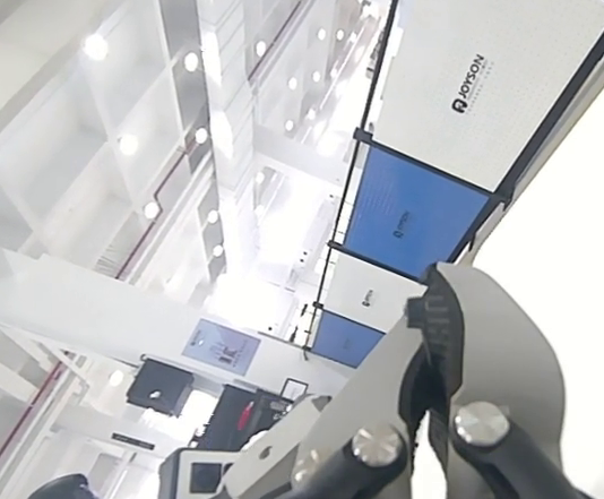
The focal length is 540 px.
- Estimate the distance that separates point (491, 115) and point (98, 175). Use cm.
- Approximately 616.2 cm.
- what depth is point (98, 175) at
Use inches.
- Close to 304.8 in.
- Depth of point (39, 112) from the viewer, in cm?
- It's roughly 688.3 cm from the lens.
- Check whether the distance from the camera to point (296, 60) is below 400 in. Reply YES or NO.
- YES
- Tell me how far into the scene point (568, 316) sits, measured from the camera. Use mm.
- Maybe 325 mm.
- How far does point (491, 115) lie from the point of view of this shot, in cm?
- It's 267.0 cm away.
